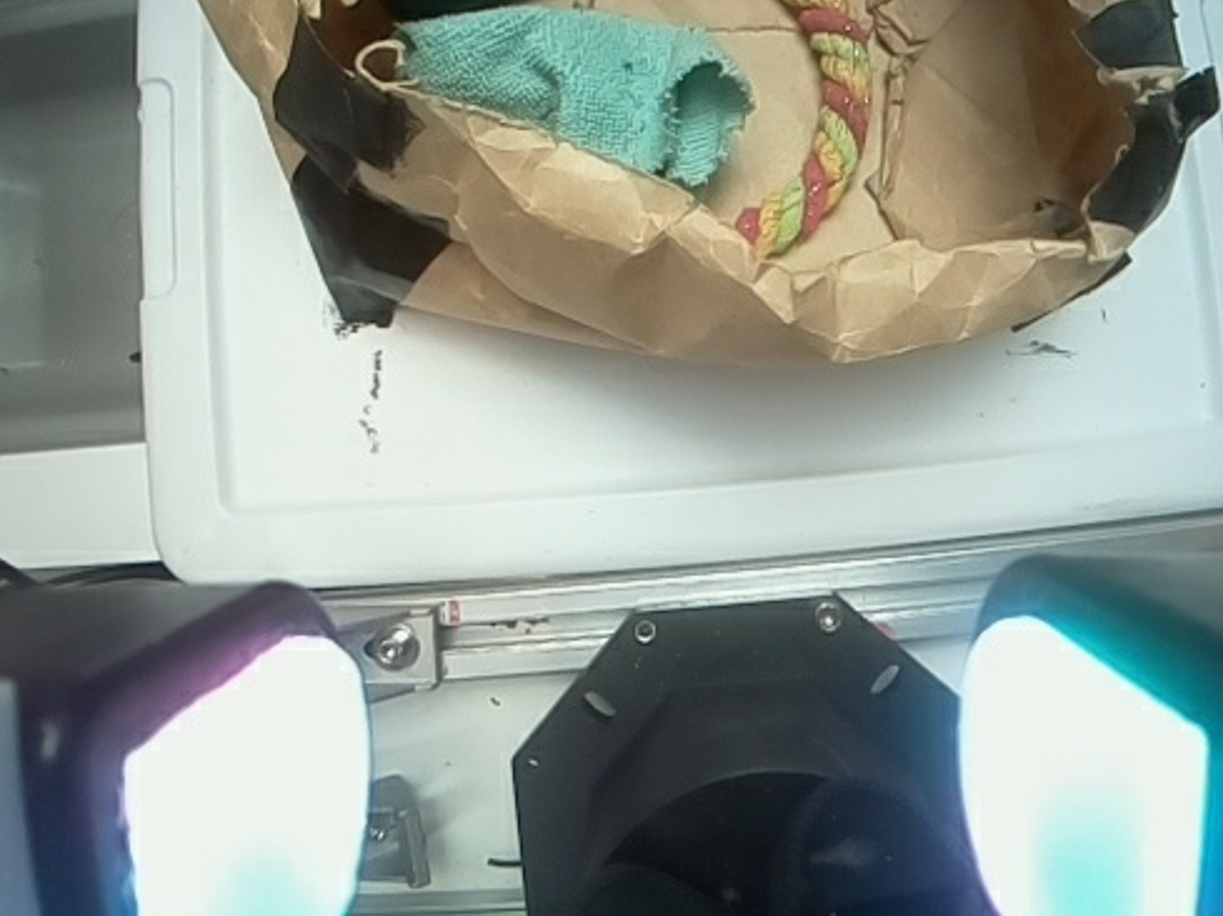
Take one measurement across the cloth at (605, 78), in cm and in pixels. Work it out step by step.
Real span ≈ 10.2 cm
Edge pixels: (432, 18), (741, 125)
Span in the image = √((741 − 432)² + (125 − 18)²) = 327 px
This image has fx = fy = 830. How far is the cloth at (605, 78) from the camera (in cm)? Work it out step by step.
Depth = focal length × real span ÷ span in the image = 830 × 10.2 ÷ 327 = 25.9 cm
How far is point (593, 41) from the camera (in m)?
0.255
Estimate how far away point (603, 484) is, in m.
0.289
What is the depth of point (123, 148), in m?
0.308
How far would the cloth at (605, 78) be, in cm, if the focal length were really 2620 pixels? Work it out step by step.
Depth = focal length × real span ÷ span in the image = 2620 × 10.2 ÷ 327 = 81.7 cm
